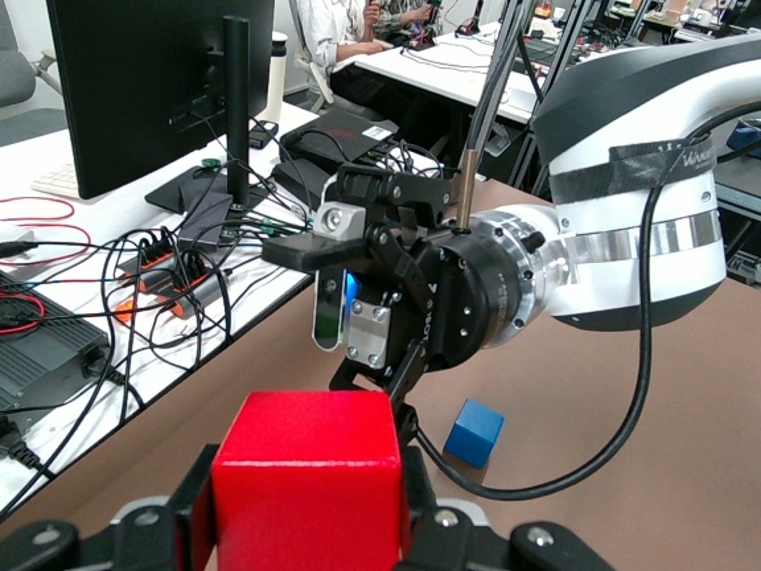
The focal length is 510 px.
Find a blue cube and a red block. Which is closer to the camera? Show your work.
Blue cube: pixel (474, 434), depth ~ 58.9 cm
Red block: pixel (305, 484), depth ~ 13.0 cm
Compare the depths: 13.0 < 58.9
Closer: red block
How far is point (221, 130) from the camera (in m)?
0.96
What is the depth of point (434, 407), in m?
0.67
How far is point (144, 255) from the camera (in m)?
0.77
